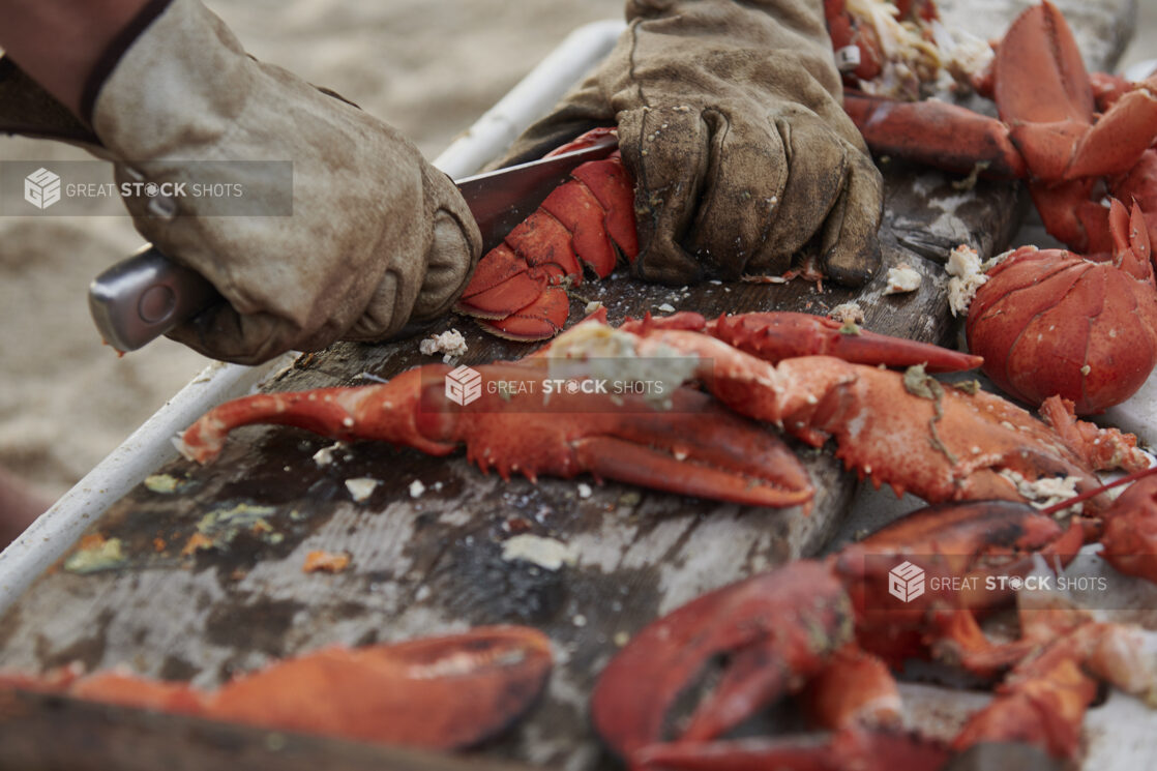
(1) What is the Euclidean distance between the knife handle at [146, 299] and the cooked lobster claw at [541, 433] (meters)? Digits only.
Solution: 0.169
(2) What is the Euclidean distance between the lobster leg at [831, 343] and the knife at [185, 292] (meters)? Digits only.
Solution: 0.276
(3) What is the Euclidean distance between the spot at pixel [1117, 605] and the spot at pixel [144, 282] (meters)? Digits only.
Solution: 0.412
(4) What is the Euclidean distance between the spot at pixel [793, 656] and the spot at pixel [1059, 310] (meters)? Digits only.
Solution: 0.269
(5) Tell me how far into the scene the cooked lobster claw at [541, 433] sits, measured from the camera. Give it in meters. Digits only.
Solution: 0.502
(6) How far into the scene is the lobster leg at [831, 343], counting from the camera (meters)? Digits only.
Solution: 0.525
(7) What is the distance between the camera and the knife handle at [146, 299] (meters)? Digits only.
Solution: 0.482
